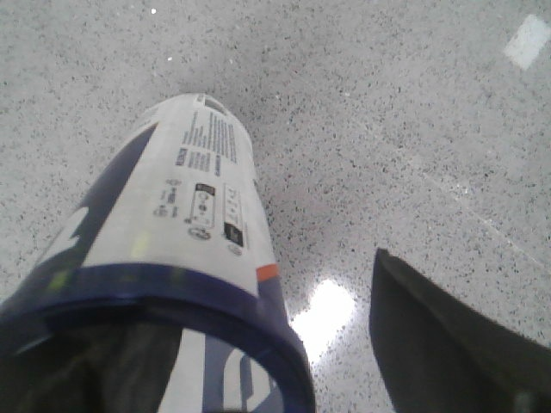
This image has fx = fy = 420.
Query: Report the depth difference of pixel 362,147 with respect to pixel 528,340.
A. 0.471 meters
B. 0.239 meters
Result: B.
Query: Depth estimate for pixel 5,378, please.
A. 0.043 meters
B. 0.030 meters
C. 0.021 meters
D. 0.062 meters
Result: D.
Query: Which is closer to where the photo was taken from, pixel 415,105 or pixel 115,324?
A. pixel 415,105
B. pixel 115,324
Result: B.
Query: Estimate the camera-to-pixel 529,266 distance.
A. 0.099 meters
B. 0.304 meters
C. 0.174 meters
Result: B.
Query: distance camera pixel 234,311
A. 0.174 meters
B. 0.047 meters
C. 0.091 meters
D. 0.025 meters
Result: C.
